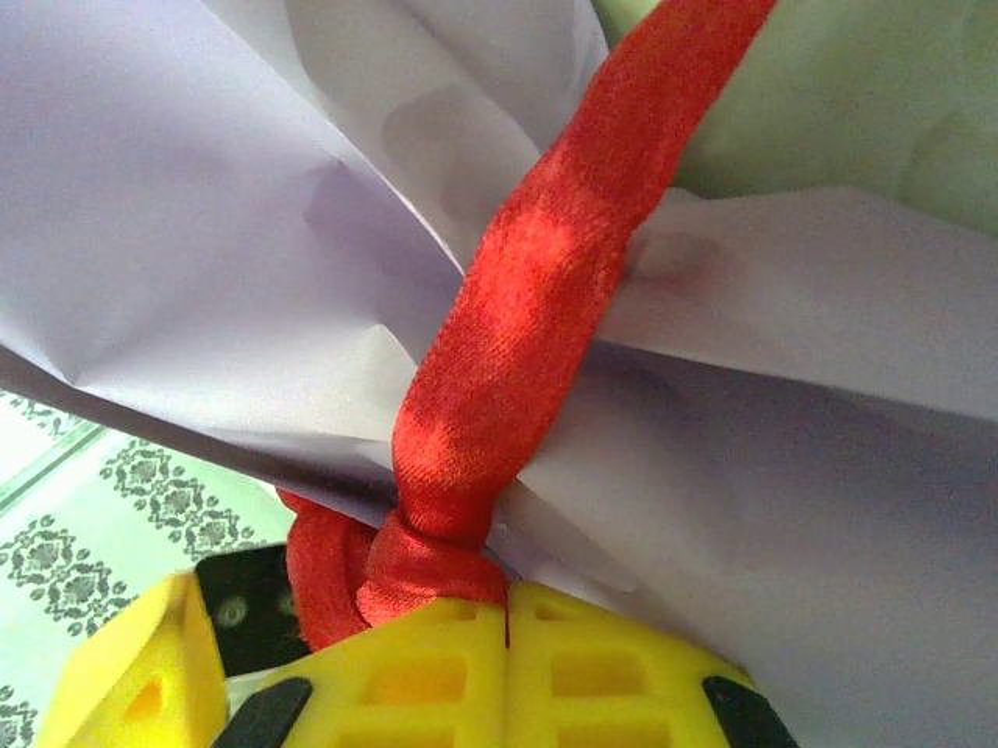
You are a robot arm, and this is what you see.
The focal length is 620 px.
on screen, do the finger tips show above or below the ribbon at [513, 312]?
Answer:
Below
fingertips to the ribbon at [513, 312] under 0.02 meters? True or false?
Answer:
False
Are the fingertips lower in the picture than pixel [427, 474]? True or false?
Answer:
True
